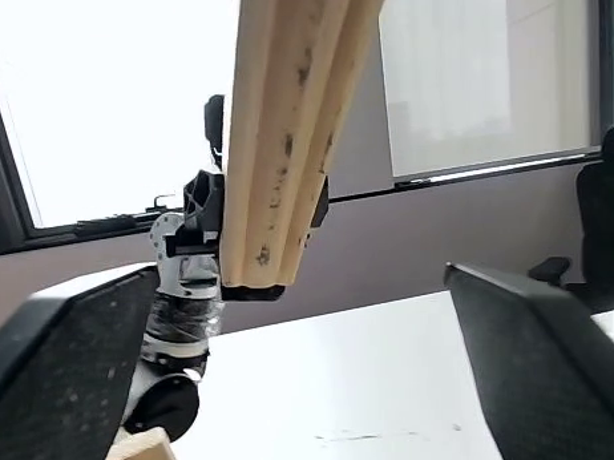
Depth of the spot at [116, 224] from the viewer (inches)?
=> Approximately 47.8 in.
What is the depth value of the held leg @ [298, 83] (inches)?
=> The camera is 4.6 in from the held leg @ [298, 83].
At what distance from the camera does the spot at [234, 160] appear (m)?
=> About 0.137 m from the camera.
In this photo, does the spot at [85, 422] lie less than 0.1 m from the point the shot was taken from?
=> yes
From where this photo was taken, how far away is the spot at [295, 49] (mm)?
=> 109 mm from the camera.
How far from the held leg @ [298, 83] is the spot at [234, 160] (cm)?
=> They're about 3.5 cm apart.
